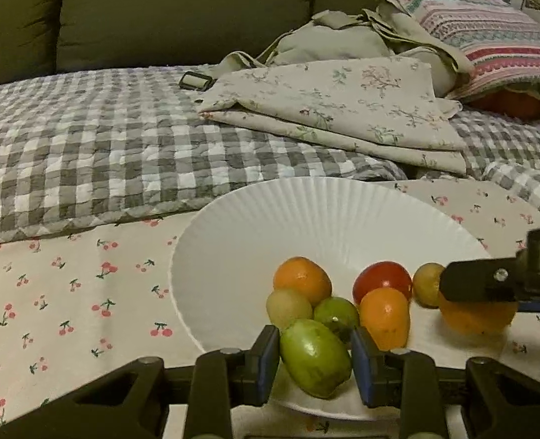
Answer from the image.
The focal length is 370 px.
how far away is the surface at (x=477, y=153) from the camera in this shot
(in cm) Answer in JSON.
Answer: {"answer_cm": 42.1}
How much further from the camera does the surface at (x=121, y=85) appear to be than the surface at (x=314, y=282)? (in cm) Answer in JSON.
Answer: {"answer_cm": 35.1}
Which is nearer to us in this shot, the surface at (x=504, y=422) or the surface at (x=333, y=274)? Answer in JSON.
Answer: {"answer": "surface at (x=504, y=422)"}
